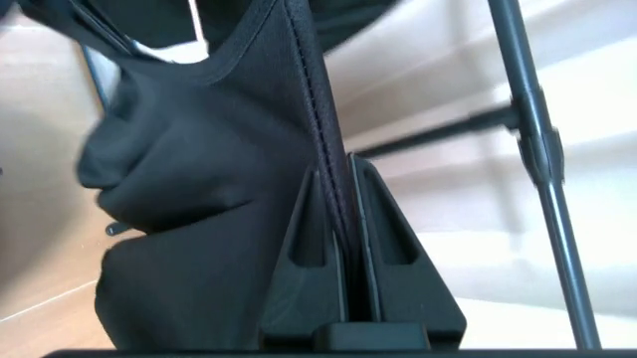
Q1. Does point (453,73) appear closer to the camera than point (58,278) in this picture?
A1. yes

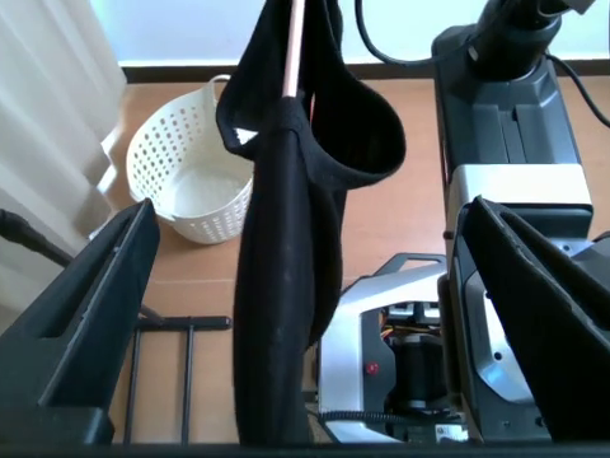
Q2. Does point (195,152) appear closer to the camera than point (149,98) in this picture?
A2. yes

